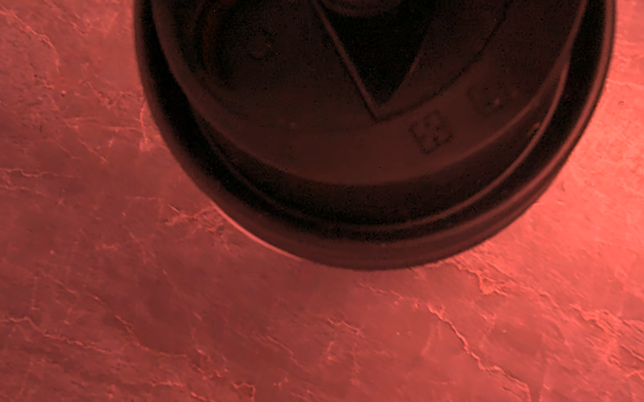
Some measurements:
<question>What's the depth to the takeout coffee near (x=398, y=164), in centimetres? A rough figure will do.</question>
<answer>8</answer>
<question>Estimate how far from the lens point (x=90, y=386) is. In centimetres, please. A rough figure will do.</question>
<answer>22</answer>
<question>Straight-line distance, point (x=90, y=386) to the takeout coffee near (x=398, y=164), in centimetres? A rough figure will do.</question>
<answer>19</answer>
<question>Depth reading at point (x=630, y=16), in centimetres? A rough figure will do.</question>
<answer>21</answer>
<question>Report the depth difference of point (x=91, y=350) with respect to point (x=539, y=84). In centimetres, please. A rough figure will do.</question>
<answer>15</answer>
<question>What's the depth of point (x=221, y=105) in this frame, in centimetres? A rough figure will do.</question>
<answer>9</answer>
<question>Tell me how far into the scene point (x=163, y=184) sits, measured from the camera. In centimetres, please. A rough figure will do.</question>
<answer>23</answer>
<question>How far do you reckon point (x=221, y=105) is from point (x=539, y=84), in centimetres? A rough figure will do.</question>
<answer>5</answer>
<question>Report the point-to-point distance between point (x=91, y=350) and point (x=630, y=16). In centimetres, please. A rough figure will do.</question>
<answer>25</answer>
